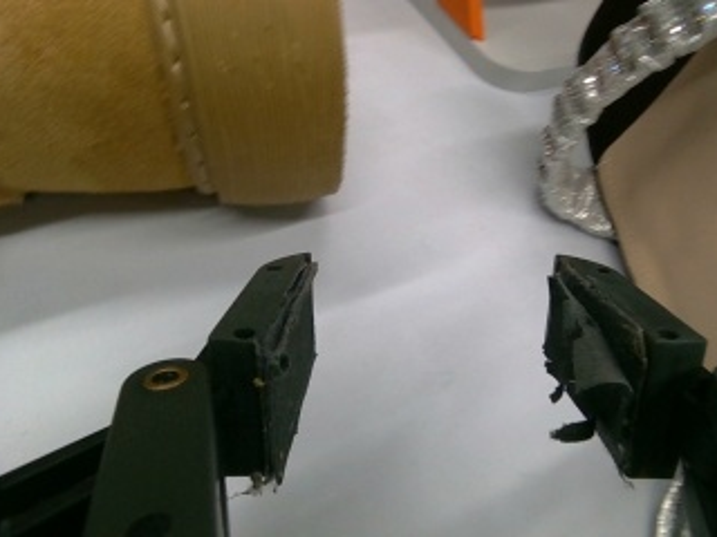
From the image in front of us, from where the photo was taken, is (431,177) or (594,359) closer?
(594,359)

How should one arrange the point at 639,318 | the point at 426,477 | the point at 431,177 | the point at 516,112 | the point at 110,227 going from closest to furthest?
the point at 639,318, the point at 426,477, the point at 110,227, the point at 431,177, the point at 516,112

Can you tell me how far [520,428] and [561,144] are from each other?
100 millimetres

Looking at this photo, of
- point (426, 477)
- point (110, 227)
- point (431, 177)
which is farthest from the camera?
point (431, 177)

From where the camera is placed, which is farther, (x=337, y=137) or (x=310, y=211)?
(x=310, y=211)

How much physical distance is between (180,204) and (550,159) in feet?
0.444

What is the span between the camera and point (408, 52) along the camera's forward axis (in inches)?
9.84

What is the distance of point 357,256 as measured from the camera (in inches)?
6.72

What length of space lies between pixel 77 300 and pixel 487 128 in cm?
17.6

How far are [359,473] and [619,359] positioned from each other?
0.079 m

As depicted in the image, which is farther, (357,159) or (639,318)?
(357,159)

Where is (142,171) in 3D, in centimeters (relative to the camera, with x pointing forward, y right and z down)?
(13.9, -6.0, -2.7)

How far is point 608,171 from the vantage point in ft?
0.601

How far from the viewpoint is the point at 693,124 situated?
0.154 meters

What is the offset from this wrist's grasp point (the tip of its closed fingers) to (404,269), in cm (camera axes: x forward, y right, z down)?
(5.7, -0.2, -0.6)

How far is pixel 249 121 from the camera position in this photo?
124mm

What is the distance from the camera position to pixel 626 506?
0.129 meters

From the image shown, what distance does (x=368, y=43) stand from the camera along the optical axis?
25.0cm

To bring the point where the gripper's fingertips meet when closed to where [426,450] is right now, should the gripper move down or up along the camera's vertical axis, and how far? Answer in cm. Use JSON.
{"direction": "down", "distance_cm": 4.4}

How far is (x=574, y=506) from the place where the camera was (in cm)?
12.8

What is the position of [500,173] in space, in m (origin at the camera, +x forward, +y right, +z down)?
(0.203, 0.061, -0.041)

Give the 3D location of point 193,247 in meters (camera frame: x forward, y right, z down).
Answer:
(0.167, -0.055, -0.007)

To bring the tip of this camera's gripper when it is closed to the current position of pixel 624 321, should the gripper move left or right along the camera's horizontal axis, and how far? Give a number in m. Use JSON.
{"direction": "right", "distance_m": 0.024}

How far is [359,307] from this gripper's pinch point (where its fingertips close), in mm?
51

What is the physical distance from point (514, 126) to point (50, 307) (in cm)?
19.7

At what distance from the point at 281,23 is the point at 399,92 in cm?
12.2

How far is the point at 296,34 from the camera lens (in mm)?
117
